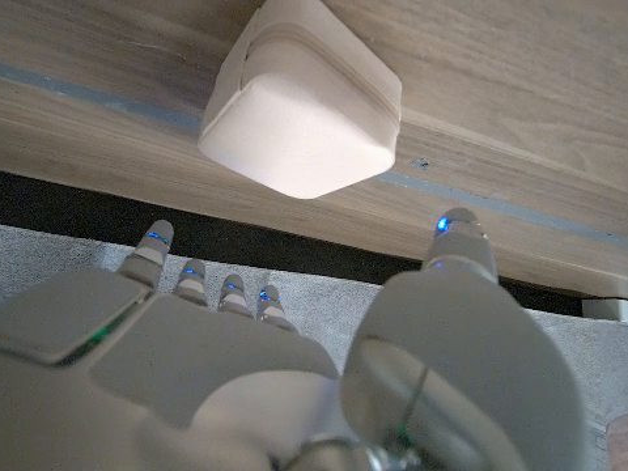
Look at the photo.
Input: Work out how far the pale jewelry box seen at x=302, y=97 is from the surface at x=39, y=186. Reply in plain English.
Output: Measured point to point, the pale jewelry box seen at x=302, y=97 and the surface at x=39, y=186 are 481 millimetres apart.
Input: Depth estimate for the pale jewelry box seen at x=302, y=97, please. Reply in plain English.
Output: The pale jewelry box seen at x=302, y=97 sits 132 millimetres from the camera.
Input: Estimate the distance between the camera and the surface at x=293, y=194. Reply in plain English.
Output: The surface at x=293, y=194 sits 221 millimetres from the camera.
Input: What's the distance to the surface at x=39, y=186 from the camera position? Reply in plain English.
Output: The surface at x=39, y=186 sits 402 millimetres from the camera.
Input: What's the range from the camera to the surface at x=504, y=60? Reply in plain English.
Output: Along the camera's viewing axis, the surface at x=504, y=60 is 162 millimetres out.
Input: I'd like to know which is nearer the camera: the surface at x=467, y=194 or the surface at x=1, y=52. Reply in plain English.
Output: Looking at the surface at x=467, y=194 and the surface at x=1, y=52, what sits nearer the lens is the surface at x=1, y=52.
